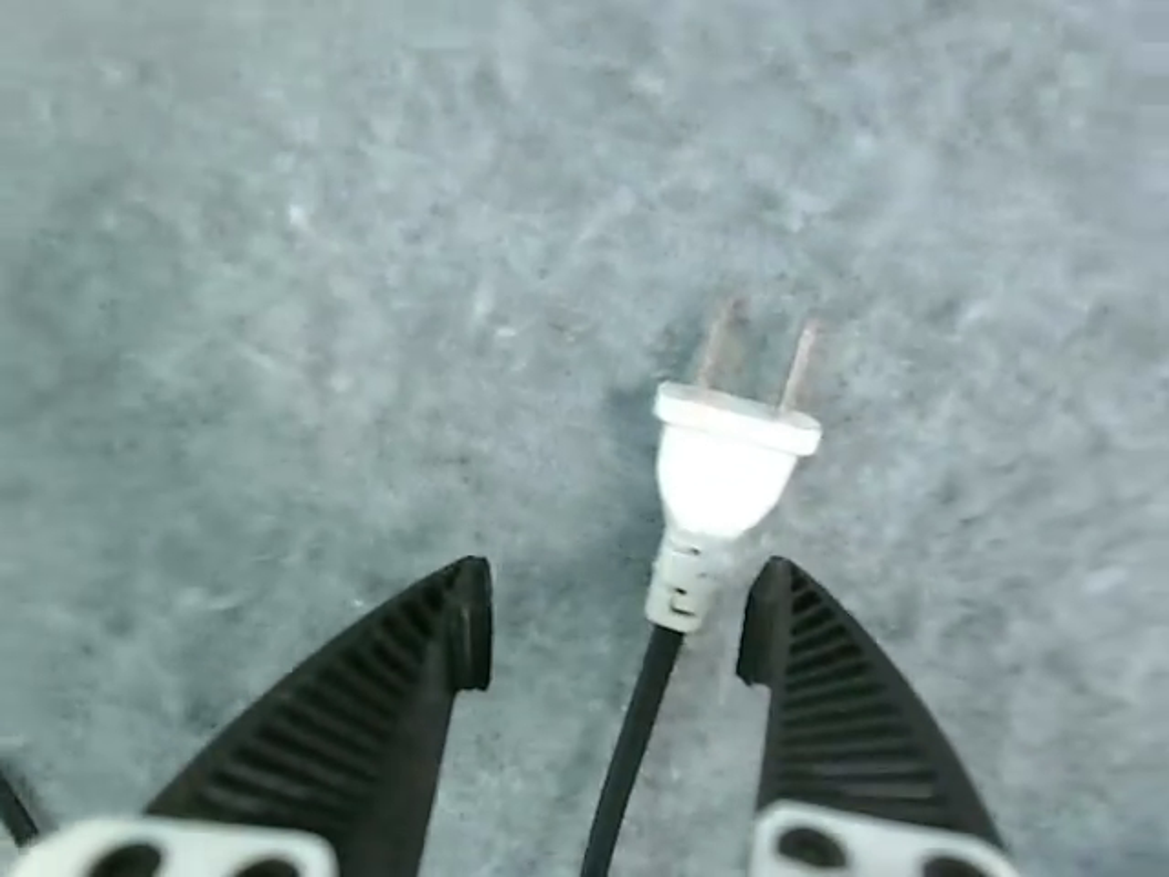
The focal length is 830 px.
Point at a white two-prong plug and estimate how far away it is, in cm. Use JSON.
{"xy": [733, 448], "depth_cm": 13.8}
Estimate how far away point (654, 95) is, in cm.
12.1
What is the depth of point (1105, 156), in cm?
11.0
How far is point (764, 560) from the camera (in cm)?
14.9
